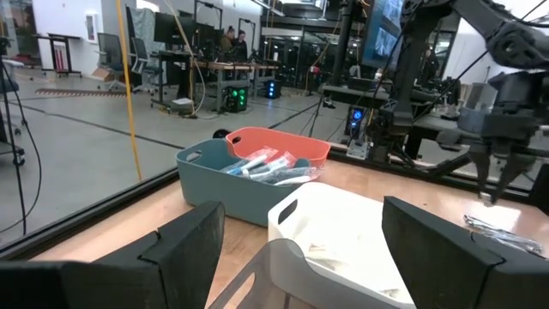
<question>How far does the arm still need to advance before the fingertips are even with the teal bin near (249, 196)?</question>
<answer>roughly 25.3cm</answer>
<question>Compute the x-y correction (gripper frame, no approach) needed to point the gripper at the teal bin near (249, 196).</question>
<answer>5.0cm to the left; 13.0cm down</answer>
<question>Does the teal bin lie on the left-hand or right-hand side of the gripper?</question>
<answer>left</answer>
